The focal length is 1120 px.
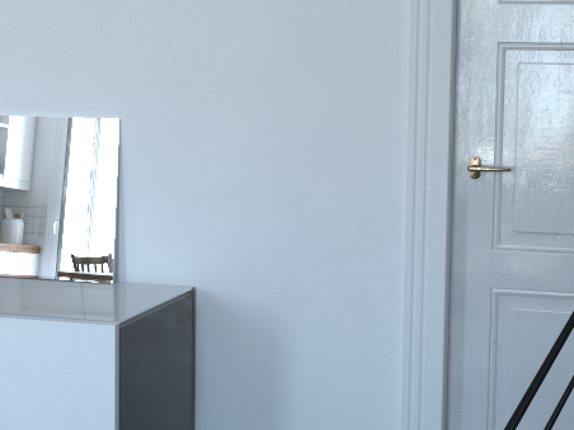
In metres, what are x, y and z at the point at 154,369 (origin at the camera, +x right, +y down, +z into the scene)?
(-1.12, 1.32, 9.75)

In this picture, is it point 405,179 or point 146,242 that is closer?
point 405,179

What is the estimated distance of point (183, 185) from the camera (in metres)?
3.45

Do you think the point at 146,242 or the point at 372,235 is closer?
the point at 372,235

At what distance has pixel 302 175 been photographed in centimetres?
333

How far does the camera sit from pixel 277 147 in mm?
3348

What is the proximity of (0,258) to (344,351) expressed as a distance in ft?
3.70

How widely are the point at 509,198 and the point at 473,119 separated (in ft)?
0.83

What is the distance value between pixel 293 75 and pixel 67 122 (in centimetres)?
74

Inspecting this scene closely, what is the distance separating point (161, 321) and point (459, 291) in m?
6.81

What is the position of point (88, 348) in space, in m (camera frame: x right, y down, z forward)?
(-0.51, 0.34, 2.97)

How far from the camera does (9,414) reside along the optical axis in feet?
10.0

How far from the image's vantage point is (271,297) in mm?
3407

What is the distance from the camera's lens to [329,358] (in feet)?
11.1

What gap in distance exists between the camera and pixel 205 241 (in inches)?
136

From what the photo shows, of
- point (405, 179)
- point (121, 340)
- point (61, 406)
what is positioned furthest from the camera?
point (121, 340)

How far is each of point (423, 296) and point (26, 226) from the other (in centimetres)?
127

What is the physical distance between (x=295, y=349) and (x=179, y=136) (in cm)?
74

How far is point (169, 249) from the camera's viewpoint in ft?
11.4

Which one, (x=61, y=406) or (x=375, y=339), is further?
(x=375, y=339)

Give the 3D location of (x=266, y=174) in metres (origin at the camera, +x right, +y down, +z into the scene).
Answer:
(-0.06, -0.12, 3.37)

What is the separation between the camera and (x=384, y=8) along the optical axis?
3.20 metres

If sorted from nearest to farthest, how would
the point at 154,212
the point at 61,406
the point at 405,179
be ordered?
the point at 61,406 → the point at 405,179 → the point at 154,212
